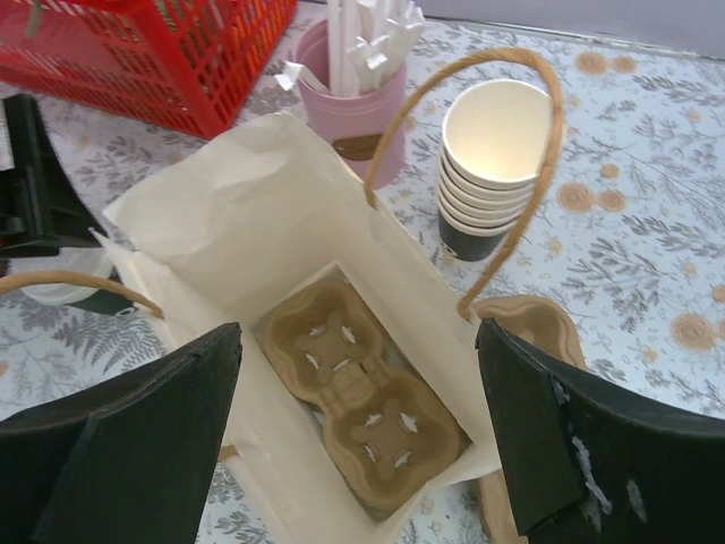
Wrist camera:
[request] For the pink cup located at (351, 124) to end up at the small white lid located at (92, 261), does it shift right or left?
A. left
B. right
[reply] A.
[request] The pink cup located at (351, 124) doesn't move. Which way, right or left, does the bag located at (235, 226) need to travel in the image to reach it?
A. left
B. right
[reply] B.
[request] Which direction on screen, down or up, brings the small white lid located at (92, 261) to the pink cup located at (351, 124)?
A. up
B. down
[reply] A.
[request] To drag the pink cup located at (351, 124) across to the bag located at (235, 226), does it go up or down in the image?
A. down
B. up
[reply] A.
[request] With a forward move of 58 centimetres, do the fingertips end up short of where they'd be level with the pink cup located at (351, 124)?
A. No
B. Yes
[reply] A.
